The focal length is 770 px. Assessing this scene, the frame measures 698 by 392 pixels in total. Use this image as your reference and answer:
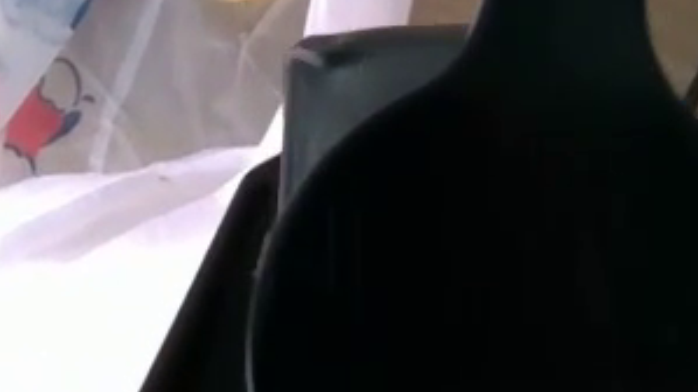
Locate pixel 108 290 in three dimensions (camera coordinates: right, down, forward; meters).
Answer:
(-0.081, 0.031, 0.252)

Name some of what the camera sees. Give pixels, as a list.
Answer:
- dark round package [540, 316]

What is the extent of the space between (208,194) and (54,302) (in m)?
0.064

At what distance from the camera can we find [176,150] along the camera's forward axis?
0.333 m

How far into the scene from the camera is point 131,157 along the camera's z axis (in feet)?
1.117

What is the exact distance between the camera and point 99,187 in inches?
10.25

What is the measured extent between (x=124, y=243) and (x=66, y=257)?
0.025m

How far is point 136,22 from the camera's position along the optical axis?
0.349 m

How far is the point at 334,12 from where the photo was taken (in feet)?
0.729

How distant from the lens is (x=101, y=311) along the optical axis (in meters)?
0.255

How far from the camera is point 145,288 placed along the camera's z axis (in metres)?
0.249

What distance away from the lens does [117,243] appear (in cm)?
25.3

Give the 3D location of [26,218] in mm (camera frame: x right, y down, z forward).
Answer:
(-109, 7, 253)
